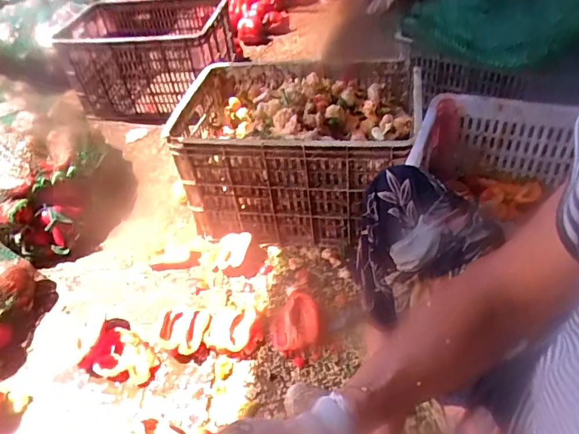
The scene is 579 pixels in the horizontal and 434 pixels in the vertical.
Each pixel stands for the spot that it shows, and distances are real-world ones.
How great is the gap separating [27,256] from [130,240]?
236 mm

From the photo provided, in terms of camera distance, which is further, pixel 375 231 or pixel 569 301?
pixel 375 231

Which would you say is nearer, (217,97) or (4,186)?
(4,186)

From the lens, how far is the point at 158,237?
46.12 inches

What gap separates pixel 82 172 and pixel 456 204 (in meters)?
0.96

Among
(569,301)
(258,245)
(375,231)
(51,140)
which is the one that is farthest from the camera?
(51,140)

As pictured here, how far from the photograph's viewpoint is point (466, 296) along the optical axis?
40.4 centimetres

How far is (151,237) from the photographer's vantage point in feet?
3.84

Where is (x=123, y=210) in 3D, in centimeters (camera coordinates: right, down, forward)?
(-43.8, -1.8, 121.9)

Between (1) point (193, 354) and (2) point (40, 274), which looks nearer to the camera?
(1) point (193, 354)

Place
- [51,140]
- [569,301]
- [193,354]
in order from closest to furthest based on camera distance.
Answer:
[569,301], [193,354], [51,140]

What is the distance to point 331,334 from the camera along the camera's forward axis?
903 millimetres

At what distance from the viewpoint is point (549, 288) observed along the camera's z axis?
1.211ft

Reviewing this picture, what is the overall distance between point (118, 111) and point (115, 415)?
1.15 meters

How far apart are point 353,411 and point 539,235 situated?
209 millimetres

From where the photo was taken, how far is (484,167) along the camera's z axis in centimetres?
99.1

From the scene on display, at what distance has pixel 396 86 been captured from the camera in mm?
1108

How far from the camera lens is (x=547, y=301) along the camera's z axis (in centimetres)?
37.4

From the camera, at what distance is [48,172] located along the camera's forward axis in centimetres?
112.5

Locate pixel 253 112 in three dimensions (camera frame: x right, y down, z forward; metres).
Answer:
(-0.085, -0.249, 1.098)

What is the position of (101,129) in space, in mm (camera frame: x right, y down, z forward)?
(-584, -274, 1440)

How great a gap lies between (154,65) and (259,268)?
0.90 metres

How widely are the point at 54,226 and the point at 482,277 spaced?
1.02m
